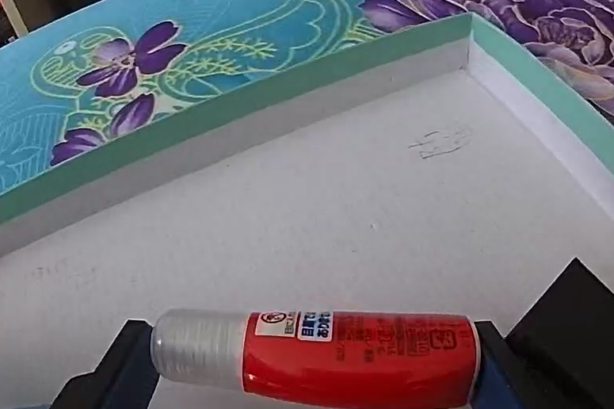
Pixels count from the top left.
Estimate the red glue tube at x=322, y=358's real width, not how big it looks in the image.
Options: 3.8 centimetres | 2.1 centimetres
2.1 centimetres
